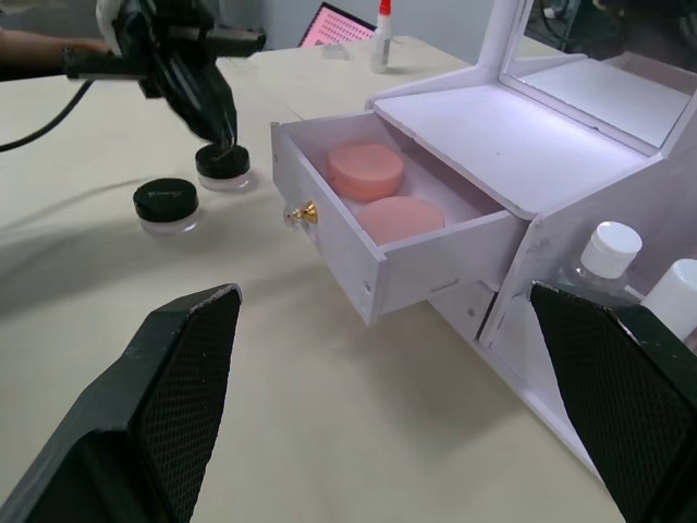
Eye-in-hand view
1. depth of the spot at pixel <577, 231>
Write numbers in words.
twenty-four centimetres
2. depth of the spot at pixel <487, 90>
Write numbers in words.
thirty-five centimetres
3. depth of the spot at pixel <451, 491>
Write numbers in words.
twenty-three centimetres
4. depth of the spot at pixel <415, 375>
Write numbers in words.
twenty-eight centimetres
5. depth of the spot at pixel <358, 378>
Write numbers in words.
twenty-eight centimetres
6. depth of the spot at pixel <341, 488>
Write numbers in words.
twenty-two centimetres
7. From this vantage point, how far off is the spot at pixel <229, 312>? Write numbers in words.
nine centimetres
